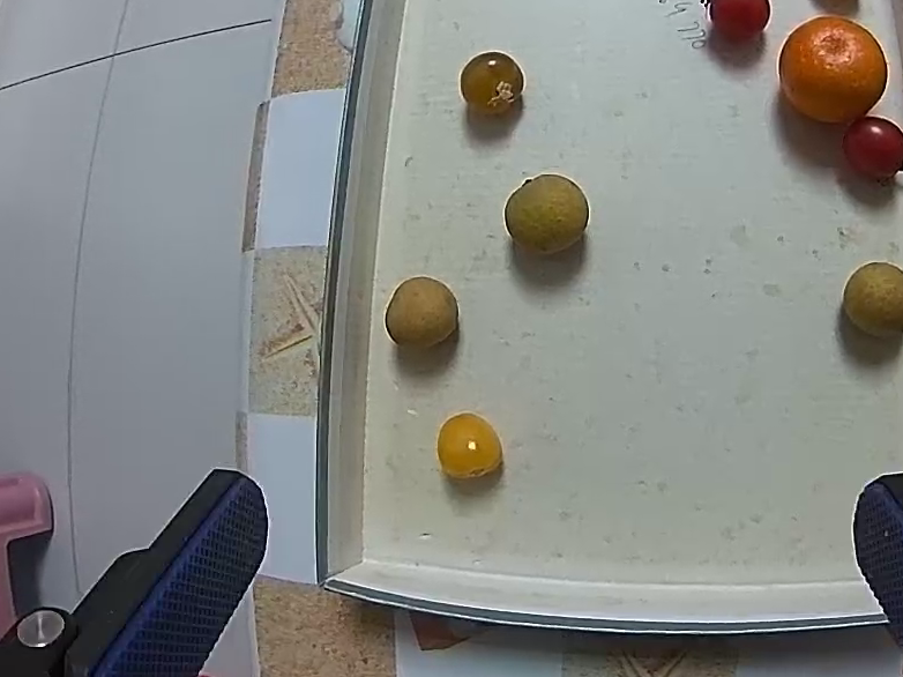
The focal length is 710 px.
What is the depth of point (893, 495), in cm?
9.6
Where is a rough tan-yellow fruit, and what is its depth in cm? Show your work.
Pixel: (419, 313)
Edge pixels: (386, 311), (457, 311)
Size in the image = 457 - 386 = 71 px
Actual size ~ 2.5 cm
Depth = focal length * actual size / size in the image = 710 * 2.5 / 71 = 25.0 cm
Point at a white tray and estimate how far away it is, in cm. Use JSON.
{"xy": [681, 397], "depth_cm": 24.1}
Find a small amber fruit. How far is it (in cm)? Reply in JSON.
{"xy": [470, 449], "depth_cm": 23.3}
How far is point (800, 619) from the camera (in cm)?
19.8
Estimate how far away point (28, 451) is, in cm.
92.4
